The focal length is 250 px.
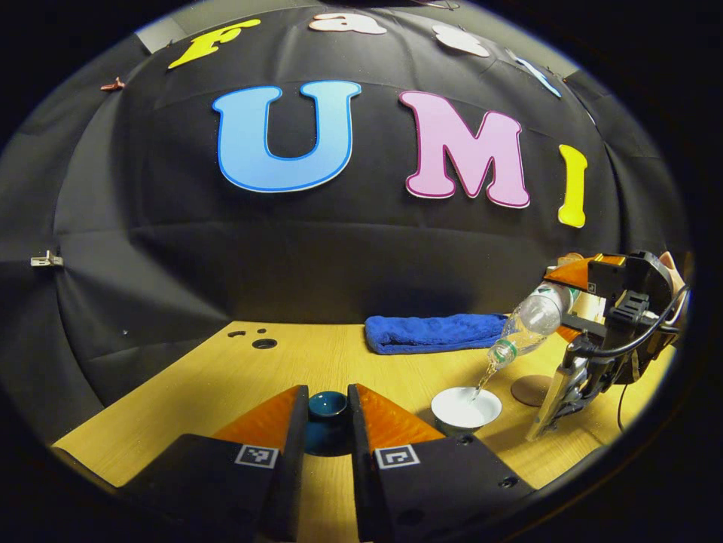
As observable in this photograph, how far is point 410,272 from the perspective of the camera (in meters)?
0.527

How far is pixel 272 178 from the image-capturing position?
1.312 feet

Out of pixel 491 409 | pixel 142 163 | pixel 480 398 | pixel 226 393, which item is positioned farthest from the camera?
pixel 142 163

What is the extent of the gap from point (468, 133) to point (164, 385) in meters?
0.801

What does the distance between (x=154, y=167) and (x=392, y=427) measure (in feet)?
2.178

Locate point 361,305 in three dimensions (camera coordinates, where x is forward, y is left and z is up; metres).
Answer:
(0.560, -0.002, -0.092)

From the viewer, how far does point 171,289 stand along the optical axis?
466mm

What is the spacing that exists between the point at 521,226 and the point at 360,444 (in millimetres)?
627

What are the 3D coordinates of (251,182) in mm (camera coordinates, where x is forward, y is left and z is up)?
(394, 205, 196)

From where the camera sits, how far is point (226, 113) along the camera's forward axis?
0.339m

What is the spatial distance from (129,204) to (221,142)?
308 millimetres

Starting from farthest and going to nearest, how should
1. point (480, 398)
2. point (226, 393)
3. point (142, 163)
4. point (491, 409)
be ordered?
point (142, 163)
point (226, 393)
point (480, 398)
point (491, 409)

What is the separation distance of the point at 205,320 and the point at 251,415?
0.575 m

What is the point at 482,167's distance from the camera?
0.454m

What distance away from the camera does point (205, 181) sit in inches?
15.49

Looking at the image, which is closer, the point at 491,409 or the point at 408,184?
the point at 491,409

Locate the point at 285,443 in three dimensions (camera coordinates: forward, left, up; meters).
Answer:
(0.071, 0.027, -0.082)

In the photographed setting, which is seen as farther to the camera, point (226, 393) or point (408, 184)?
point (408, 184)

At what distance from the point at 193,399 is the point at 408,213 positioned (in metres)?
0.532

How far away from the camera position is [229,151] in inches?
14.48

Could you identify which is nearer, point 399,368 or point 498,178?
point 399,368

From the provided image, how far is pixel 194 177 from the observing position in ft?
1.260

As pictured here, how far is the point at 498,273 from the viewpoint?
0.539 meters
